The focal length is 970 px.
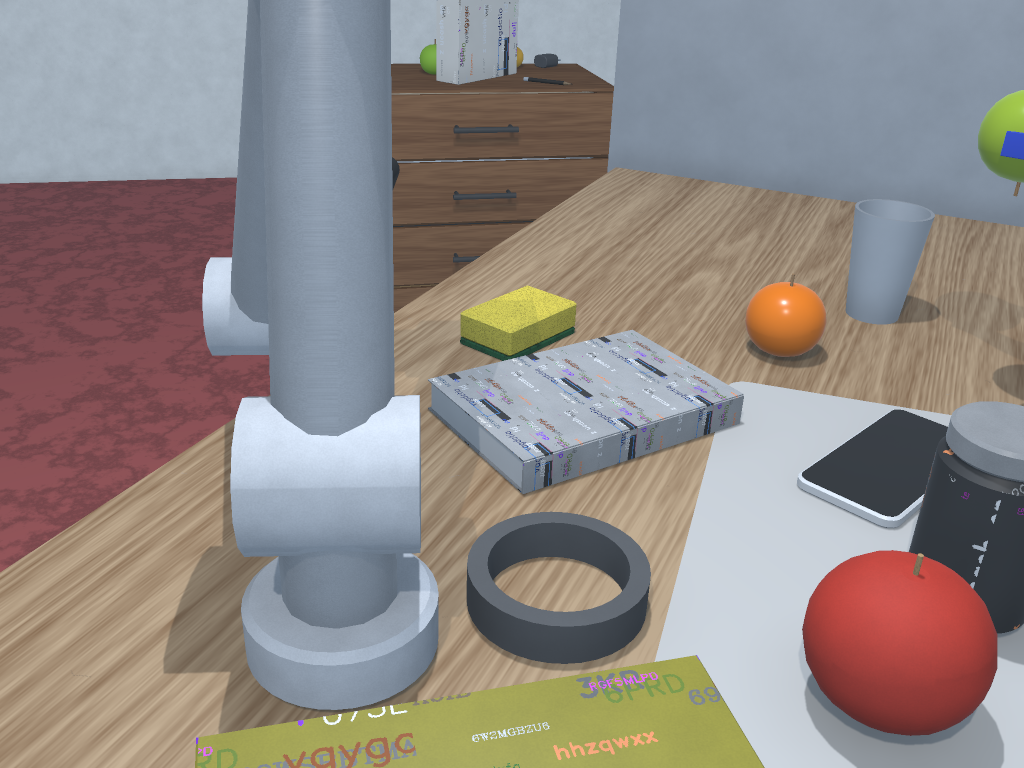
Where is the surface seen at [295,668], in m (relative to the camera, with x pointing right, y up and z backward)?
(-0.098, -0.128, -0.439)

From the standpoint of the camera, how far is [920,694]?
0.410 meters

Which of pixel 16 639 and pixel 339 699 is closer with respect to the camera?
pixel 339 699

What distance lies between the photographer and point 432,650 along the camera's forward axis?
0.476 m

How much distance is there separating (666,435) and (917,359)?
11.26 inches

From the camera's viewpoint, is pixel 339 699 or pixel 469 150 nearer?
pixel 339 699

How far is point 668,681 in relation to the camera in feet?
1.119

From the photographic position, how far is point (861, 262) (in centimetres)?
86.8

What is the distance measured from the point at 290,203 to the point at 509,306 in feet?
1.383

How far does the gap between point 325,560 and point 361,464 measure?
0.053 metres

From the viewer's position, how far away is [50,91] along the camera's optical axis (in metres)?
3.406

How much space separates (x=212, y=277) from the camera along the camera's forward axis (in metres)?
0.686

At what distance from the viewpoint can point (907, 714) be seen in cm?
41.6

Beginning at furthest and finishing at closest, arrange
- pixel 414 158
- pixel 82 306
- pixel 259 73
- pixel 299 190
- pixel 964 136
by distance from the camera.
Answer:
pixel 82 306, pixel 414 158, pixel 964 136, pixel 259 73, pixel 299 190

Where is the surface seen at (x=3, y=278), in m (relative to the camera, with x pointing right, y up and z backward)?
(-1.412, 0.293, -2.699)

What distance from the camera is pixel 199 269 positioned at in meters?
2.811

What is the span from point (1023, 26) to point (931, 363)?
0.518 meters

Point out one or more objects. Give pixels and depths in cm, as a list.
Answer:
- sponge (517, 323): 78.6 cm
- phone (878, 469): 64.2 cm
